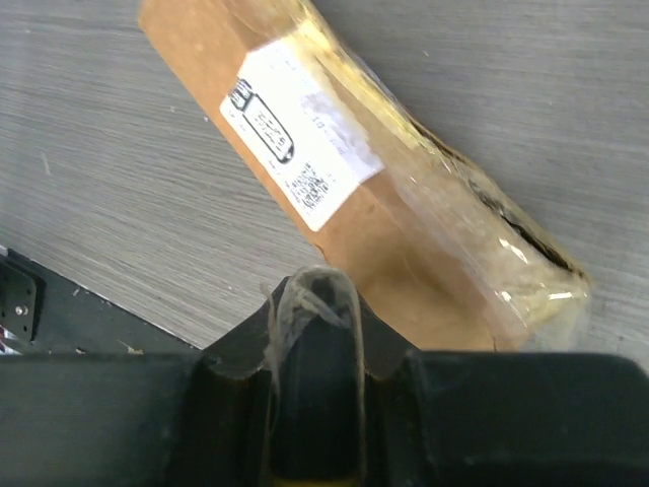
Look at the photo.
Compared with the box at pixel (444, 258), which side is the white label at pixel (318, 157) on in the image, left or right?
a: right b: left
b
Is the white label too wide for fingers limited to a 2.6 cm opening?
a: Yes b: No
a
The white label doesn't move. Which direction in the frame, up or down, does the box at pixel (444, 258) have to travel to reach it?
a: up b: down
a
